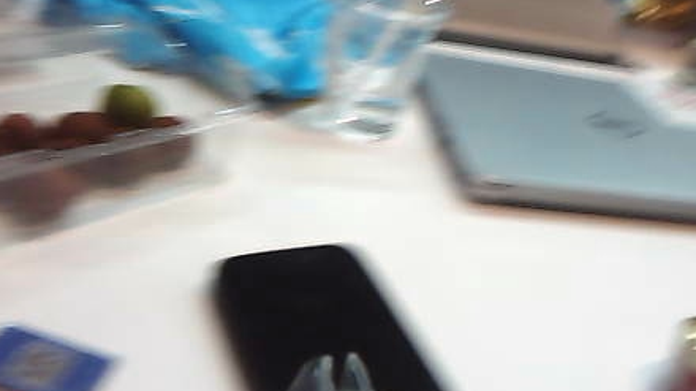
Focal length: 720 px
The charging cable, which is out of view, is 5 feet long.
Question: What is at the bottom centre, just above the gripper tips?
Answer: A black phone

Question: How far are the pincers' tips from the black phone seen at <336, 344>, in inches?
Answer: 9.2 inches

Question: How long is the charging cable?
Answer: The charging cable is 5 feet long.

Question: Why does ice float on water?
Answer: Ice floats because it is less dense than liquid water.

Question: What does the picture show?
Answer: A blurry view of a white table with a black phone, a closed laptop, a clear cup, a clear container of round reddish and green items, and some blue plastic.

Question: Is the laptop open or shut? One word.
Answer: Shut

